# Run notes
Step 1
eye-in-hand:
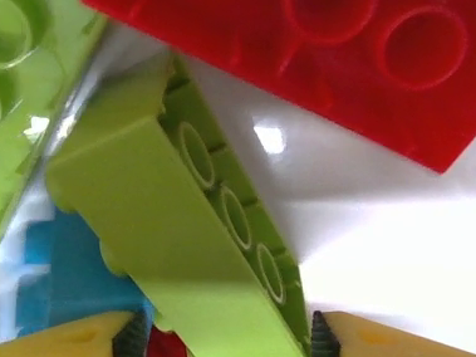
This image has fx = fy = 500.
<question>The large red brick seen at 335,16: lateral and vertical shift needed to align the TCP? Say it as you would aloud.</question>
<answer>Right: one inch, up: two inches.</answer>
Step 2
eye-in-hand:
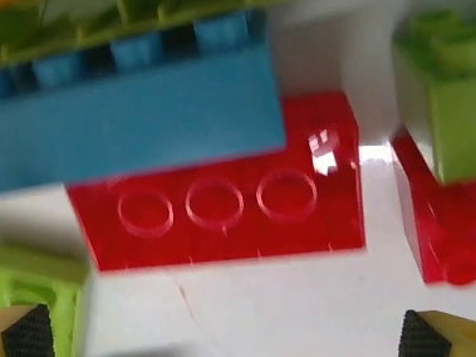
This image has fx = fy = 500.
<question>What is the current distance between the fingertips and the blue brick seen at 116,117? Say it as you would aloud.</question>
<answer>Two inches.</answer>
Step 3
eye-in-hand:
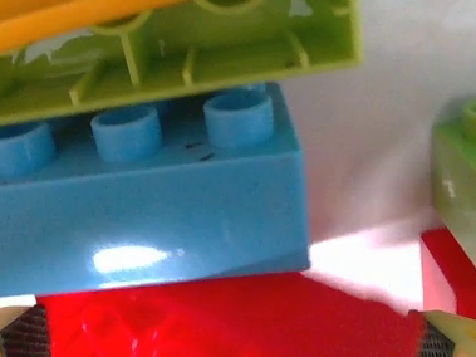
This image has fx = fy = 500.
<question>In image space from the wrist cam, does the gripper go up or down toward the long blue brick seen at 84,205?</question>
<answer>Up.</answer>
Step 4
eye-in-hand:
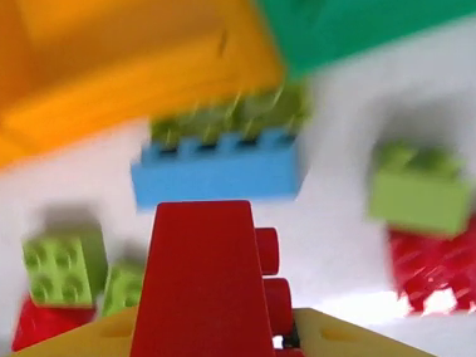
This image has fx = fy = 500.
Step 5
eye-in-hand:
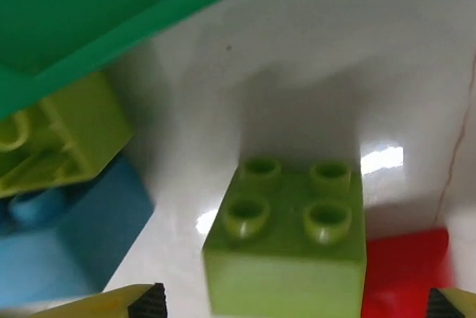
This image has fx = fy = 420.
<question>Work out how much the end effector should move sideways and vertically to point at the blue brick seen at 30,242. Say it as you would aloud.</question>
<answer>Left: two inches, up: one inch.</answer>
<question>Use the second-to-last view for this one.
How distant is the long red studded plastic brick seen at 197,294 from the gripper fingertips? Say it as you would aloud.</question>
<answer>One inch.</answer>
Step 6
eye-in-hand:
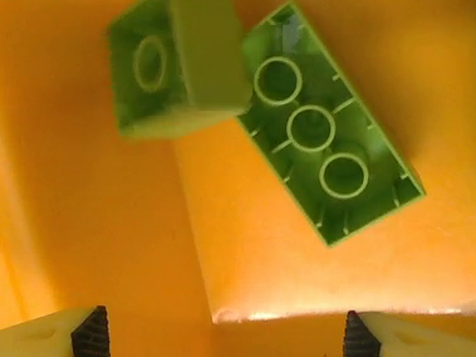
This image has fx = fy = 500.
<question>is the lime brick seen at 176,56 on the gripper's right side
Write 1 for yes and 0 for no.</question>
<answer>0</answer>
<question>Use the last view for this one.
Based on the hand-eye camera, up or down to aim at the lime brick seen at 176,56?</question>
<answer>Up.</answer>
